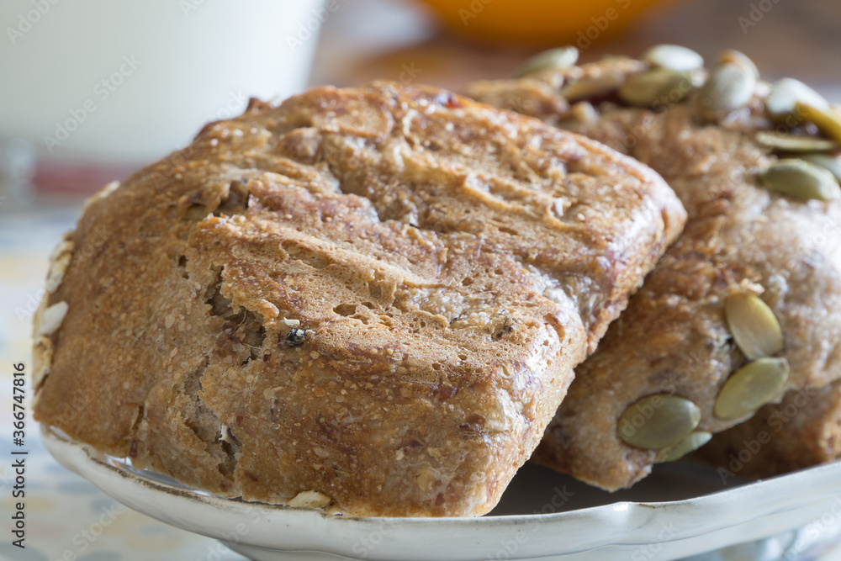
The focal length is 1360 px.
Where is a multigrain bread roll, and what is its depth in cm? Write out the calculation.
Pixel: (347, 300)
Edge pixels: (39, 366), (680, 224)
Apparent size = sqrt((680 - 39)^2 + (366 - 224)^2) = 657 px
True size ≈ 9.4 cm
Distance from the camera = focal length * true size / apparent size = 1360 * 9.4 / 657 = 19.5 cm
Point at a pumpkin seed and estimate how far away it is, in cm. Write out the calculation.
Pixel: (658, 421)
Edge pixels: (619, 431), (700, 411)
Apparent size = sqrt((700 - 619)^2 + (431 - 411)^2) = 83 px
True size ≈ 1.3 cm
Distance from the camera = focal length * true size / apparent size = 1360 * 1.3 / 83 = 21.3 cm
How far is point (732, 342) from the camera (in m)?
0.214
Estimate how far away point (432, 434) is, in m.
0.178
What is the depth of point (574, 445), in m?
0.213
